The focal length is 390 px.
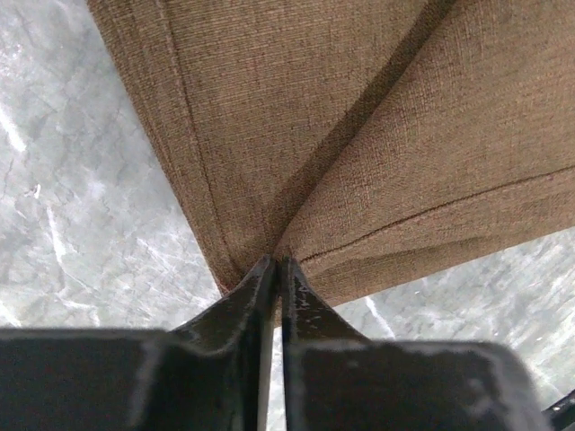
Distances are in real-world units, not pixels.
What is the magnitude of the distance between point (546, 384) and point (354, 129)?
251mm

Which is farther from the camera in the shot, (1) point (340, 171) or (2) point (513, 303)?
(2) point (513, 303)

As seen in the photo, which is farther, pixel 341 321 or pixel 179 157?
pixel 179 157

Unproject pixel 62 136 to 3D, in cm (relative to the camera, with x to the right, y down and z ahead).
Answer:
(-7.8, -2.7, 13.5)

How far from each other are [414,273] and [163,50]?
0.141m

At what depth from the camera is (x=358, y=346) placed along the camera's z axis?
0.033 m

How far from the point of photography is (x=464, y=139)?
0.150 meters

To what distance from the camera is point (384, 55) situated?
5.43 inches

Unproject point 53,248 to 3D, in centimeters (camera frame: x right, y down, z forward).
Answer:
(-9.2, 1.3, 15.4)

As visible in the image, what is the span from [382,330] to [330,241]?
8.5 centimetres

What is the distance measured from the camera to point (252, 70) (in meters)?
0.133

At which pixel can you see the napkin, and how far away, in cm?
[419,135], 14.2 cm

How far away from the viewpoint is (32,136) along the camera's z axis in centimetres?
13.3

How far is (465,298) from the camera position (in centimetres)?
21.0

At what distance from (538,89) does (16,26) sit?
0.183 meters

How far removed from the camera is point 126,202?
150 millimetres

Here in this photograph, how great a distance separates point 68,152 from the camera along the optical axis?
0.138 meters
